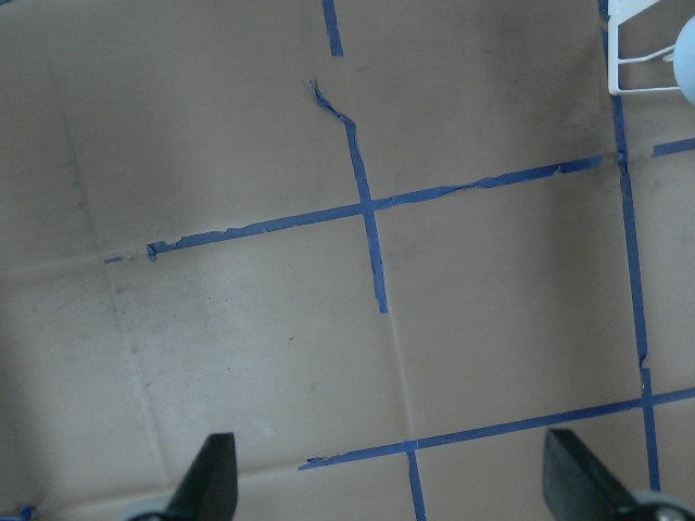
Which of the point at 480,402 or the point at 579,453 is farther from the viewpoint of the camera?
the point at 480,402

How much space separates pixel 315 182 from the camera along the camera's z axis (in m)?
0.46

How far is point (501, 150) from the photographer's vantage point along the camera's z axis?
0.46 meters

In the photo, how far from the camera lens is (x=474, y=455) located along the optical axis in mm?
498

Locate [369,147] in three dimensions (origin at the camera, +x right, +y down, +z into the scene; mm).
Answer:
(14, -100, 455)

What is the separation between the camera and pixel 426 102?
450mm

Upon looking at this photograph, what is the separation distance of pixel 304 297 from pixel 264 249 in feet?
0.20

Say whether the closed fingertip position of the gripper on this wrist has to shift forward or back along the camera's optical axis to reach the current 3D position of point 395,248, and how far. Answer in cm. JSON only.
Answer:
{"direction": "forward", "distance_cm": 30.9}

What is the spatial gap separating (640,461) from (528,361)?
0.518ft

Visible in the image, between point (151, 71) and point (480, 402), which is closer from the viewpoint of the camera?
point (151, 71)

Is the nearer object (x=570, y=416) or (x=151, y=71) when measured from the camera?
(x=151, y=71)

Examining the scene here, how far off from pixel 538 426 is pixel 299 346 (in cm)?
24.7

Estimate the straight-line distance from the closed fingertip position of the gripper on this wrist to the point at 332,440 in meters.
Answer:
0.36

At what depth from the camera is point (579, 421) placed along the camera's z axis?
0.49 m

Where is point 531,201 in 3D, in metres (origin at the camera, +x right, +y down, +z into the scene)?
(0.164, -0.052, 0.463)

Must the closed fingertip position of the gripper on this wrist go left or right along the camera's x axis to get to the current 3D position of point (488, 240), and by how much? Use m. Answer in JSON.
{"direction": "right", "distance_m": 0.114}

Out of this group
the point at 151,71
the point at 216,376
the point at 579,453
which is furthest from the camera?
the point at 216,376

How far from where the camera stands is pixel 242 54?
443 mm

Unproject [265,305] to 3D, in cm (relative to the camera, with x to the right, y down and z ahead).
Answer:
(-8.3, 4.6, 47.5)

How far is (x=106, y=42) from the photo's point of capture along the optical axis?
44.0 centimetres

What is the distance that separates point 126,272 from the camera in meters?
0.47

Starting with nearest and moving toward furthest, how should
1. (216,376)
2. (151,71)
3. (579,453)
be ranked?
(579,453), (151,71), (216,376)

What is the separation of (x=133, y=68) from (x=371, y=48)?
0.696 feet

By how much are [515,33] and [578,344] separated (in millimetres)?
294

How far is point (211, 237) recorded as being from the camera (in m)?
0.47

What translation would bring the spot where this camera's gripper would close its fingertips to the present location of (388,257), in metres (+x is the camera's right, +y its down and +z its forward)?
(0.021, -0.060, 0.310)

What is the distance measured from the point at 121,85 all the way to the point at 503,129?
1.128 ft
